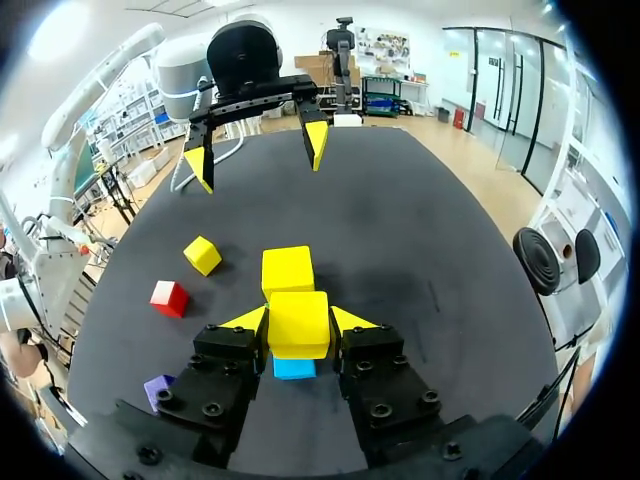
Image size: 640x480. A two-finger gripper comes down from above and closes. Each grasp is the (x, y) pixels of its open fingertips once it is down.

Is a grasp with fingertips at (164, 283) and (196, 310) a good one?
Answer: Yes

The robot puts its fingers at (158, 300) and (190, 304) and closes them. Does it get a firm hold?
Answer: Yes

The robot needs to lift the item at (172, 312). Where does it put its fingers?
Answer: [[168, 323], [183, 283]]

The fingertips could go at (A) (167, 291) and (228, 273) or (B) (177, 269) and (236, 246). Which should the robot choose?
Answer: B

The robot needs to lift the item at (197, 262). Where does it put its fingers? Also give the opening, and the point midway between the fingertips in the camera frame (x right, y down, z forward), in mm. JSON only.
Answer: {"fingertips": [[178, 264], [237, 253]], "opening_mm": 85, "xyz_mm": [-124, 33, 239]}

